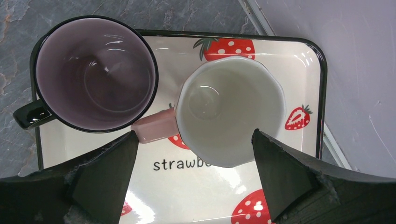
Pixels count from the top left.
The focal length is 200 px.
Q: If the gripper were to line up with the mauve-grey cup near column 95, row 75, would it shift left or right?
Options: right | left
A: left
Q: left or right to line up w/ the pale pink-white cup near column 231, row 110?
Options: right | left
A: right
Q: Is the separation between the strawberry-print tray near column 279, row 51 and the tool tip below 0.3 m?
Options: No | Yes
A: Yes
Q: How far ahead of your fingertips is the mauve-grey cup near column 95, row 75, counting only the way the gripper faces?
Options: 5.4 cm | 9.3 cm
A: 9.3 cm
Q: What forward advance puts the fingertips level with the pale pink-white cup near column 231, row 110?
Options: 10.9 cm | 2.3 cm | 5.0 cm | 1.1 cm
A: 5.0 cm
